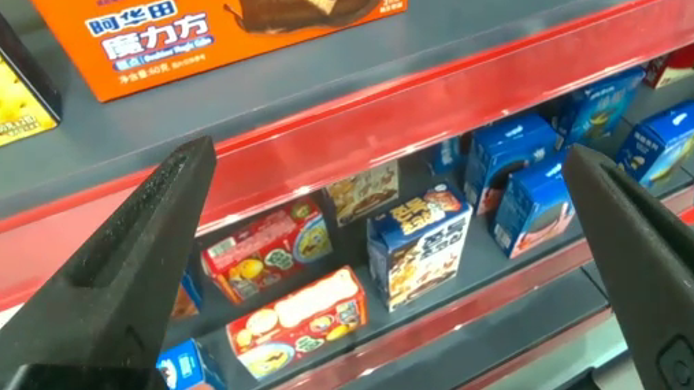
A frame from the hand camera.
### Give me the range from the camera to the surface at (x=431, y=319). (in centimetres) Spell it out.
Fifty-two centimetres.

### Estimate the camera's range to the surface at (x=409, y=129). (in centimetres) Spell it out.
Twenty-two centimetres.

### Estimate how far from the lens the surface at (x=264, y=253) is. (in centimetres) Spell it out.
Fifty-one centimetres.

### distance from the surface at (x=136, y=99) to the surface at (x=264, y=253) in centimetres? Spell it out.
Thirty-two centimetres.

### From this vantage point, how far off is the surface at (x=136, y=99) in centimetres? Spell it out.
Twenty-one centimetres.

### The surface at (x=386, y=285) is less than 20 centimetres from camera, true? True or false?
False.

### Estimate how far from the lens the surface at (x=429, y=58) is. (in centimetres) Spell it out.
Twenty-one centimetres.

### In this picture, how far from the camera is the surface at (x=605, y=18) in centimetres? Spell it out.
Twenty-three centimetres.

